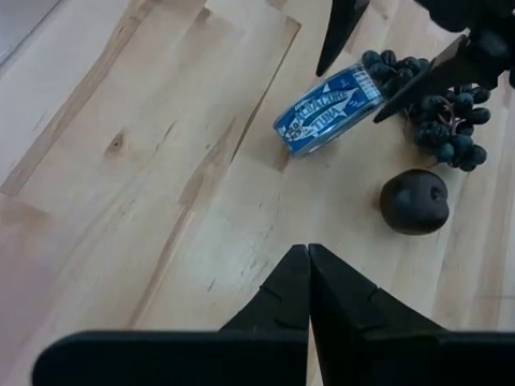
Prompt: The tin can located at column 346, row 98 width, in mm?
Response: 36 mm

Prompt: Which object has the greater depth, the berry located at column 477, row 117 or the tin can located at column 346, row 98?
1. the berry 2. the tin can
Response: 1. the berry

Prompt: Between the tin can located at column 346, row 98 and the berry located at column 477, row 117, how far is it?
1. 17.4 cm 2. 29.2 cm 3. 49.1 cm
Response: 1. 17.4 cm

